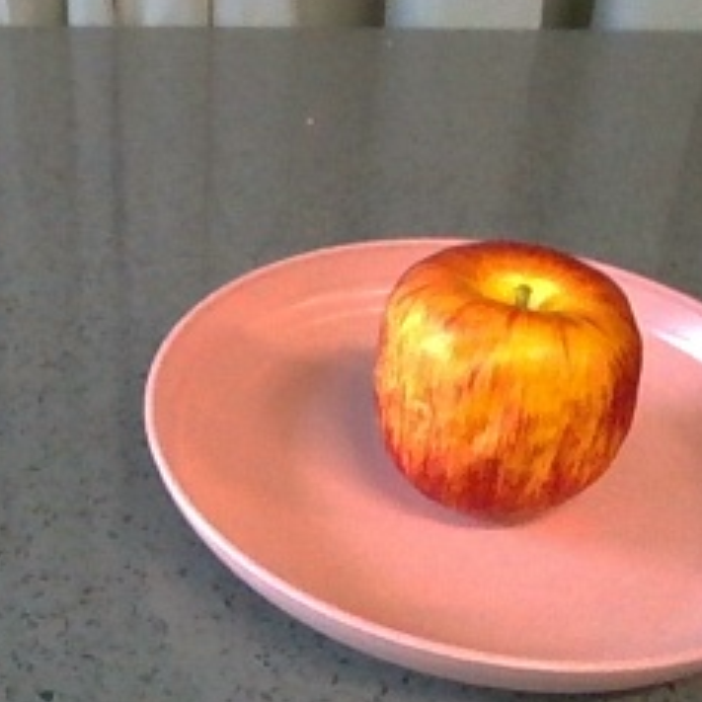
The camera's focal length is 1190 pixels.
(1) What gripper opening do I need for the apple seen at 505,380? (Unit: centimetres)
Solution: 6.6 centimetres
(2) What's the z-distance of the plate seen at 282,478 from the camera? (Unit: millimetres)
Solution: 340 millimetres
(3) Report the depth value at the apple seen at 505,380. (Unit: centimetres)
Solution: 28.9 centimetres
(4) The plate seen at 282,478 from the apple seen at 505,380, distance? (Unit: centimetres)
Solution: 7.9 centimetres
